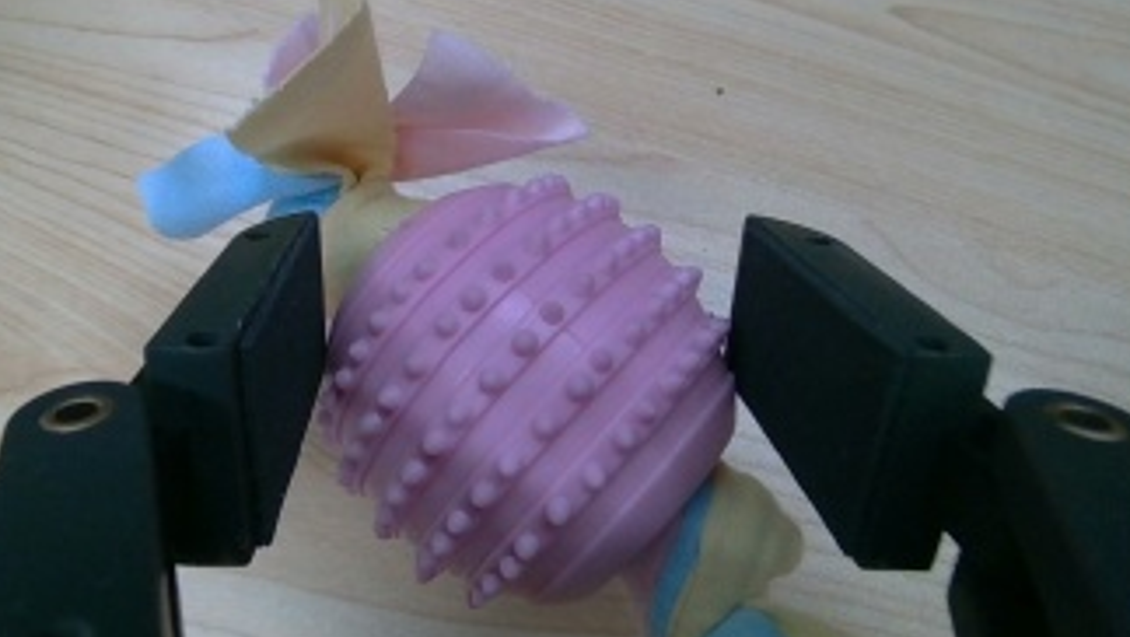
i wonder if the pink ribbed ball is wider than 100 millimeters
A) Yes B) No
B
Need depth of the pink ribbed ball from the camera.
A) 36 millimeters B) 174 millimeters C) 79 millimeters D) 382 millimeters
C
